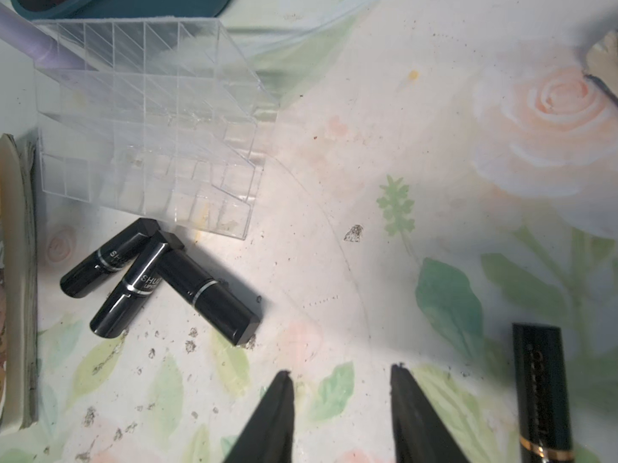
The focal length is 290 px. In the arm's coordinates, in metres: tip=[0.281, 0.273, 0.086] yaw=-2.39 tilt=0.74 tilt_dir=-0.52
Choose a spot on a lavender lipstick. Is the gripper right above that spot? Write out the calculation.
Lavender lipstick: pixel (11, 29)
Going straight down, the gripper lands at: (370, 343)
Gap right in the picture ~ -0.176 m
Gap up in the picture ~ 0.153 m
Picture right, in the arm's axes = (cos(yaw), sin(yaw)) = (cos(-2.39), sin(-2.39)) = (-0.731, -0.683)
Picture up, in the arm's axes = (-sin(yaw), cos(yaw)) = (0.683, -0.731)
Move = gap right * picture right + gap up * picture up = -0.176 * (-0.731, -0.683) + 0.153 * (0.683, -0.731) = (0.233, 0.008) m
New position = tip + move = (0.281, 0.273) + (0.233, 0.008) = (0.514, 0.281) m
Distance to move = sqrt(0.233**2 + 0.008**2) = 0.233 m
Lined up (within 0.02 m)? 0.233 >= 0.02, so no
